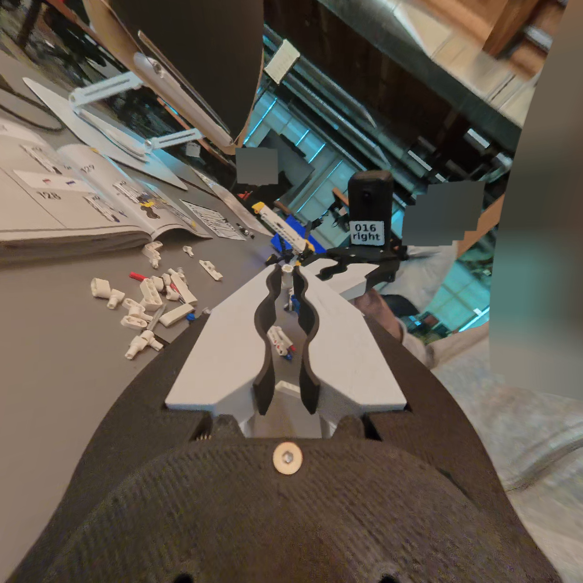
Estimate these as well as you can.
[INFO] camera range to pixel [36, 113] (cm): 30.4
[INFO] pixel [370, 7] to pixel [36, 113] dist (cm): 330.7
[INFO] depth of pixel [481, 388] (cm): 26.7
